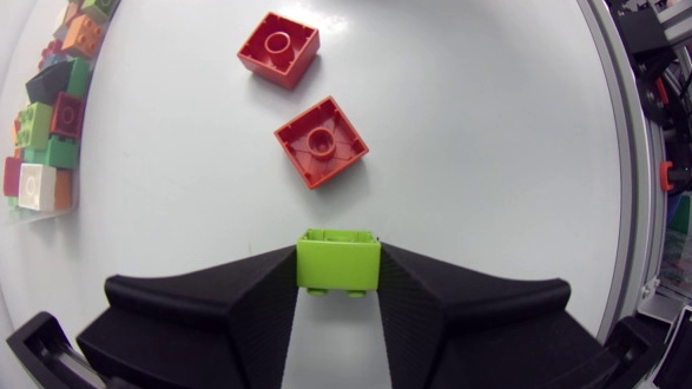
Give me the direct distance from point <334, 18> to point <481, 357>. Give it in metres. Approx. 0.174 m.
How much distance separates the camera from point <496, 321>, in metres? Approx. 0.039 m.
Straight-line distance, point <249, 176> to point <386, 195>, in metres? Approx. 0.074 m.
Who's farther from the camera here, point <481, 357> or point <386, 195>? Point <386, 195>.
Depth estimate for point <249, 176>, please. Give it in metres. Approx. 0.137 m.
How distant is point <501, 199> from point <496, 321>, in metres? Approx. 0.127 m.
